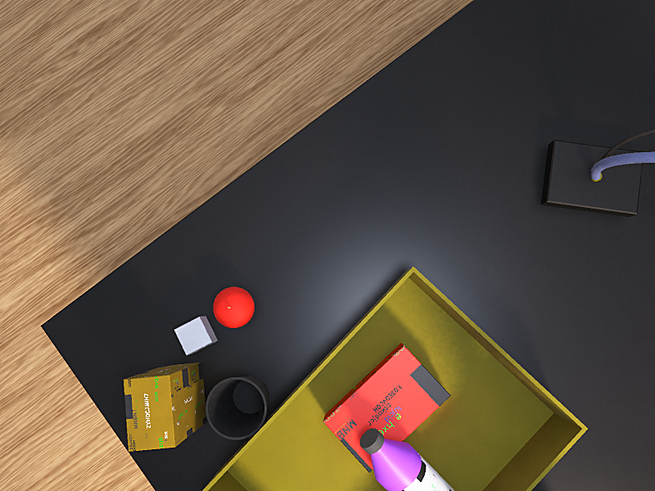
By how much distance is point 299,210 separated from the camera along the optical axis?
977mm

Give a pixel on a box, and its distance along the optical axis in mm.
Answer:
(164, 406), 791 mm

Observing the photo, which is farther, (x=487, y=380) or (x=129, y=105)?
(x=129, y=105)

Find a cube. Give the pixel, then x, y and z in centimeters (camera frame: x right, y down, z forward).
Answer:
(196, 335), at (-18.9, 12.9, 92.5)

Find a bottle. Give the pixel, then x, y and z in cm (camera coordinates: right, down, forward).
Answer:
(400, 465), at (9.4, 28.1, 82.3)

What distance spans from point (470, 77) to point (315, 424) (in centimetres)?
57.2

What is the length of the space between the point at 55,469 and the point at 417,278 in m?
1.286

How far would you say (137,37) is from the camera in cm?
178.4

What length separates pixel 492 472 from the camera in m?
0.928

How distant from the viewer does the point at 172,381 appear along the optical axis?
0.803 meters

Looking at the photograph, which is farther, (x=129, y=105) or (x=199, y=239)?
(x=129, y=105)

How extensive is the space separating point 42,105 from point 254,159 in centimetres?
61.0

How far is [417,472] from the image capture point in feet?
2.723

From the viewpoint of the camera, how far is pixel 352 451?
88.1cm

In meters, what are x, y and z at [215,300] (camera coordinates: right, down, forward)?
(-0.161, 0.080, 0.927)

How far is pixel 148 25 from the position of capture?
5.857 feet

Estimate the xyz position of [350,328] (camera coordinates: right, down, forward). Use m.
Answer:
(0.034, 0.124, 0.958)

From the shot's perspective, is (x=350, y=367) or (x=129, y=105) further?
(x=129, y=105)

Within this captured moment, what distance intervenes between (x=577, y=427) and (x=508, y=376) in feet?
0.432

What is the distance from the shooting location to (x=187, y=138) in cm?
175.2
